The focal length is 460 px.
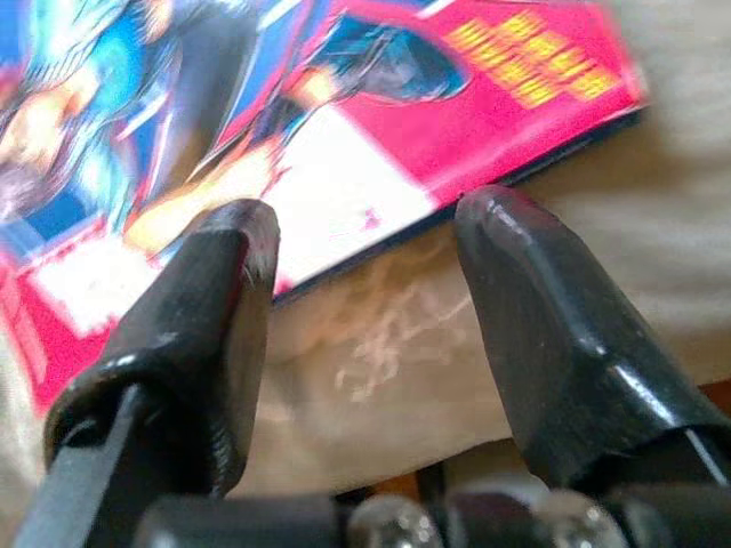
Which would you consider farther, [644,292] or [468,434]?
[468,434]

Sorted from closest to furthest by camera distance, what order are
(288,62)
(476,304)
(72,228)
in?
(476,304)
(288,62)
(72,228)

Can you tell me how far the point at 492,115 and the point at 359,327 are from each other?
69mm

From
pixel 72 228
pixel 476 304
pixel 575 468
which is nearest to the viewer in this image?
pixel 575 468

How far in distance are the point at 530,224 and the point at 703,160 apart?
5.8 centimetres

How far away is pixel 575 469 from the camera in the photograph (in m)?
0.061

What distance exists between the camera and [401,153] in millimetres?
121

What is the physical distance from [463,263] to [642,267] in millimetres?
43

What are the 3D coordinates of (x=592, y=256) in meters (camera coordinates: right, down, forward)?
(0.036, -0.002, 0.071)

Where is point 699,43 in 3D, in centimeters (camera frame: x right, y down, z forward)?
(7.7, -5.1, 10.2)

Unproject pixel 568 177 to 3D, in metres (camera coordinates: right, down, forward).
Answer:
(0.052, -0.023, 0.112)

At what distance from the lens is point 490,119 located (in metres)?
0.113

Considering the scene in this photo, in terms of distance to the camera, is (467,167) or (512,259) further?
(467,167)

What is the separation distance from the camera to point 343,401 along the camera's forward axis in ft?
0.472

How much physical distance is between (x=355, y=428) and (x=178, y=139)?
10.8 cm

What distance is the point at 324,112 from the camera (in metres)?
0.127

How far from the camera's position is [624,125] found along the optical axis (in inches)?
4.18

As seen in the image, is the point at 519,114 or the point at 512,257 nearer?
the point at 512,257

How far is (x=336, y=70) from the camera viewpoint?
0.414ft

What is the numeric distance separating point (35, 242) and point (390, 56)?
0.458ft

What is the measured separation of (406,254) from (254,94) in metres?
0.065

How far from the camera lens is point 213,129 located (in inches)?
5.47

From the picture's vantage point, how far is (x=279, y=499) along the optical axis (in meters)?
0.049
